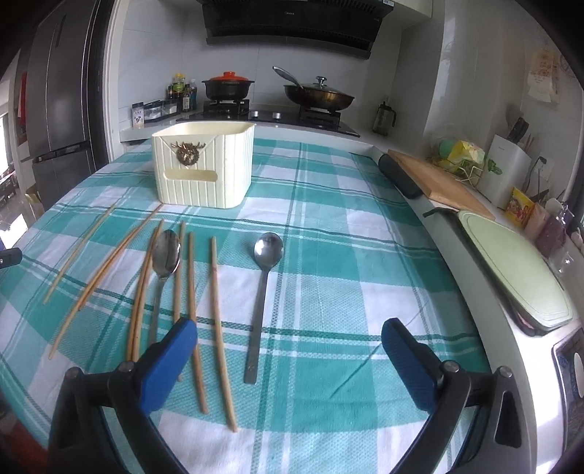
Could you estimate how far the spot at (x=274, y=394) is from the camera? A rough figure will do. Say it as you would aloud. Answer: one hundred fifty-eight millimetres
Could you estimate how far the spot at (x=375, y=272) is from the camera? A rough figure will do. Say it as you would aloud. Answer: two hundred eighty-three millimetres
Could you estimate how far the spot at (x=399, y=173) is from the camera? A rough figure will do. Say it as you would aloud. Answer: four hundred eighty-two millimetres
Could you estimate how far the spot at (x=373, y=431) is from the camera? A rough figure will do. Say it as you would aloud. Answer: one hundred thirty-three millimetres
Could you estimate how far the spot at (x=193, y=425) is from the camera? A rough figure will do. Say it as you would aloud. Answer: one hundred twenty-four millimetres
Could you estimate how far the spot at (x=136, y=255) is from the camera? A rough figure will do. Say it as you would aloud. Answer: two hundred fifty-one millimetres
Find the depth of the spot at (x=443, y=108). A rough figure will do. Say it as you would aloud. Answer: five hundred ninety-nine millimetres
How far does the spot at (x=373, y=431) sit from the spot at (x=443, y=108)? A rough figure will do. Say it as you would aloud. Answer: one thousand twenty-seven millimetres
